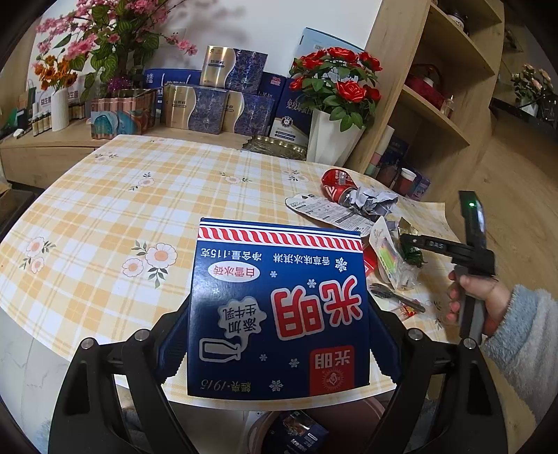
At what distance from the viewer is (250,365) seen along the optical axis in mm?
73

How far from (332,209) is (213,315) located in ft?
1.158

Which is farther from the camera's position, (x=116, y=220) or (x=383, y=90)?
(x=383, y=90)

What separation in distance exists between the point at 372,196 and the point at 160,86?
870 millimetres

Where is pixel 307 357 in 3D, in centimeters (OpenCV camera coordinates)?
(1.2, 5.2, 7.8)

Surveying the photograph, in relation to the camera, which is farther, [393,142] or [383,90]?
[393,142]

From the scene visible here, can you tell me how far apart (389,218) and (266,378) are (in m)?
0.531

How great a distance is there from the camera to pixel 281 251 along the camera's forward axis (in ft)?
0.315

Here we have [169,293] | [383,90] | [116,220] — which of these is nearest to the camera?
[169,293]

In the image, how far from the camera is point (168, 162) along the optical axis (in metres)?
0.396

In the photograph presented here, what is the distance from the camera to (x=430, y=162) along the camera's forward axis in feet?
2.494

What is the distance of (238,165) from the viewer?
46.5cm

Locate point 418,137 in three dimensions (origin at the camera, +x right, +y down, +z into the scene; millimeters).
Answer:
(710, -477, 831)

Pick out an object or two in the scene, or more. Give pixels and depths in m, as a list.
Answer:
- blue box (279,311): 0.085 m
- worktop (105,210): 0.247 m

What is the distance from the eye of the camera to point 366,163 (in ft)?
2.004

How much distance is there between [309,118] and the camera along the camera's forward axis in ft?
2.503

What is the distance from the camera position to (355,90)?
427 mm

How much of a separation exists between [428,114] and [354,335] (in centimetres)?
86.8
